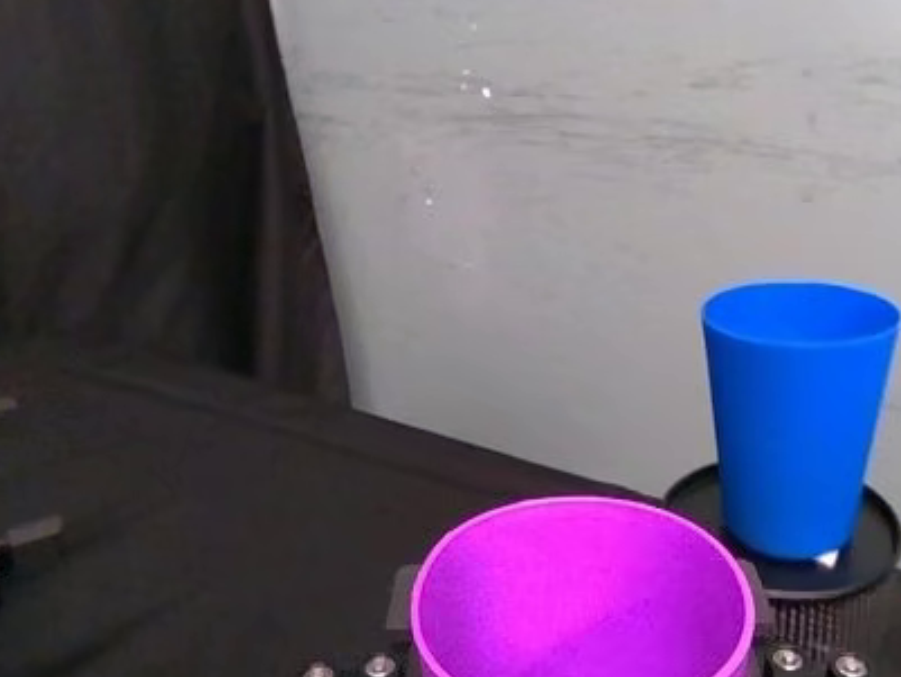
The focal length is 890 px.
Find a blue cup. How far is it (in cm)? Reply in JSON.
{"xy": [798, 349], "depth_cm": 26.4}
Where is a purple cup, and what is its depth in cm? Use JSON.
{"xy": [580, 624], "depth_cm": 16.3}
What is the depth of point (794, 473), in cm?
28.4
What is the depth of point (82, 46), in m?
0.78
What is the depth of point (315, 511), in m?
0.52
